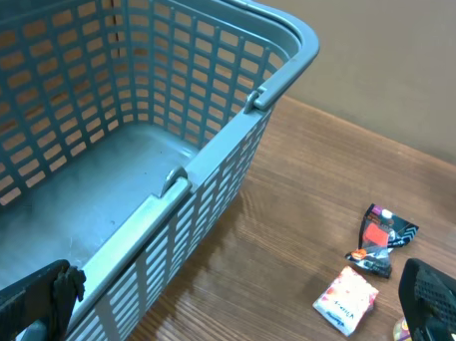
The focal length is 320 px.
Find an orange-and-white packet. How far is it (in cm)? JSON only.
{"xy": [343, 304], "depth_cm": 40.3}
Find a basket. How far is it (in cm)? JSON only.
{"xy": [102, 86], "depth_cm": 47.9}
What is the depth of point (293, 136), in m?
0.652
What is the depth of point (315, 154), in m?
0.627
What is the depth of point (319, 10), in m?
0.611
